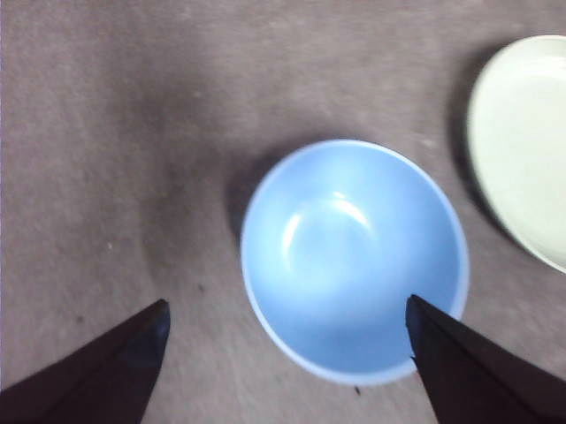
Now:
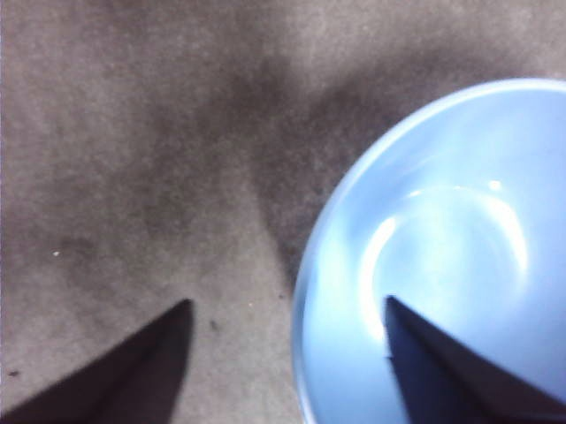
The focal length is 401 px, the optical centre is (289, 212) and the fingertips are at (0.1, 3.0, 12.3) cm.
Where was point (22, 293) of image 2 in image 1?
[88, 269]
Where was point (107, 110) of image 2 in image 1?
[140, 166]
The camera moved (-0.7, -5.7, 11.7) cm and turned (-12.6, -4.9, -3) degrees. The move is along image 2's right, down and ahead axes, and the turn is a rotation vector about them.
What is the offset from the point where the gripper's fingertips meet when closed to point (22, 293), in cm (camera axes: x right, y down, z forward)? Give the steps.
In image 1: (88, 269)
Lens distortion: small
Corrected for the turn = (88, 269) rotated by (12.6, 4.9, 3) degrees = (130, 171)
Shift in y = 171 - 293 = -122 px
Pixels from centre = 171 - 212 = -41 px
Depth = (focal length · move down - pixels from centre · move ahead) / shift = (401 · (-5.7) - (-41) · 11.7) / (-122) = (-2285.7 - (-479.7)) / (-122) = -1806 / (-122) = 14.8 cm
Right of the camera = (x - centre x) · depth / focal length = (22 - 289) · 14.8 / 401 = -9.9 cm
Down from the camera = (y - centre y) · depth / focal length = (293 - 212) · 14.8 / 401 = 3.0 cm
From the fingertips = (right, down, depth) - fingertips = (-9.9, 3.0, 14.8) - (0.1, 3.0, 12.3) = (-10.0, 0.0, 2.5) cm
Would the fingertips close on that exact spot? no
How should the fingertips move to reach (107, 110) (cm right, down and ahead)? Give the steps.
In image 1: (140, 166)
Lens distortion: small
Corrected for the turn = (140, 166) rotated by (12.6, 4.9, 3) degrees = (176, 68)
Shift in x = 176 - 107 = 69 px
Pixels from centre = 176 - 289 = -113 px
Depth = (focal length · move right - pixels from centre · move ahead) / shift = (401 · (-0.7) - (-113) · 11.7) / 69 = (-280.7 - (-1322.1)) / 69 = 1041.4 / 69 = 15.1 cm
Right of the camera = (x - centre x) · depth / focal length = (107 - 289) · 15.1 / 401 = -6.9 cm
Down from the camera = (y - centre y) · depth / focal length = (110 - 212) · 15.1 / 401 = -3.8 cm
From the fingertips = (right, down, depth) - fingertips = (-6.9, -3.8, 15.1) - (0.1, 3.0, 12.3) = (-7.0, -6.8, 2.8) cm
Would the fingertips close on that exact spot? no
